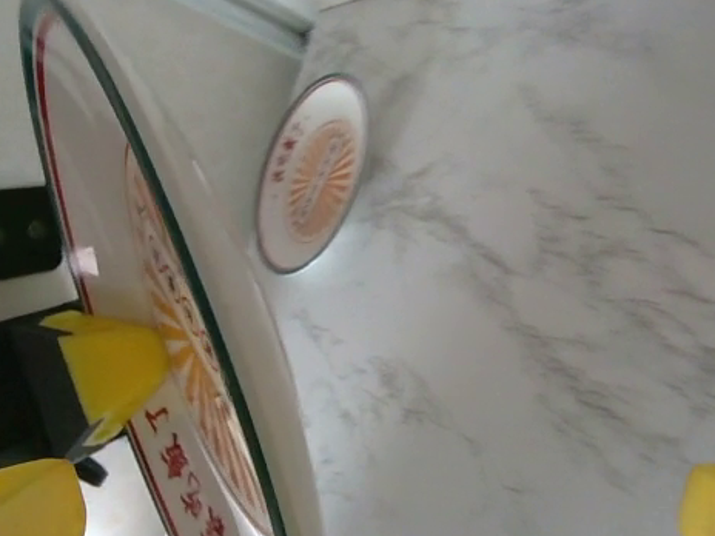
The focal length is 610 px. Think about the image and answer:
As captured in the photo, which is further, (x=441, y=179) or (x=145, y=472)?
(x=441, y=179)

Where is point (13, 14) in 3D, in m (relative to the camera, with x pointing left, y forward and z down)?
(0.343, 0.606, -0.253)

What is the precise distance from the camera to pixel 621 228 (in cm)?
32.2

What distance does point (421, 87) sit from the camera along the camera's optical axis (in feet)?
1.646

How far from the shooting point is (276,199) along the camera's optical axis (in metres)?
0.647

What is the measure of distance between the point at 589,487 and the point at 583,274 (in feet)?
0.369

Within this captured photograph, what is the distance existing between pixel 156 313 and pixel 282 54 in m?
0.613

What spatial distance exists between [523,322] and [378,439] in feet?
0.498

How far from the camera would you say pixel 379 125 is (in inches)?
21.22

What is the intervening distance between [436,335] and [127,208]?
264mm

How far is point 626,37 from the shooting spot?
345 mm

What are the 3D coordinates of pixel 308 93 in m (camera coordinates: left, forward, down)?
(0.049, 0.615, -0.178)

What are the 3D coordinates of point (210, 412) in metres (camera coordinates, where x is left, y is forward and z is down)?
(0.049, 0.206, 0.048)

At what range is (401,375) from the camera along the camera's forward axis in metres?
0.442

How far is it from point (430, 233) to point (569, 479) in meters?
0.200

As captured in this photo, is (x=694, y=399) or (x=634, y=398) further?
(x=634, y=398)

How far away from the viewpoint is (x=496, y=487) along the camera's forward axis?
353 millimetres

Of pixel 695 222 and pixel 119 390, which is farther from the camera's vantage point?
pixel 695 222

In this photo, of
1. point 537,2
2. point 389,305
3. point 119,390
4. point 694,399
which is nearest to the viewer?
point 119,390

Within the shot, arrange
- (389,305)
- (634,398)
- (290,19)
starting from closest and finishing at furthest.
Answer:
(634,398)
(389,305)
(290,19)

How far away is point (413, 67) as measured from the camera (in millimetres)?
516

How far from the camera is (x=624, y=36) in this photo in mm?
347

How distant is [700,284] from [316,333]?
335 millimetres
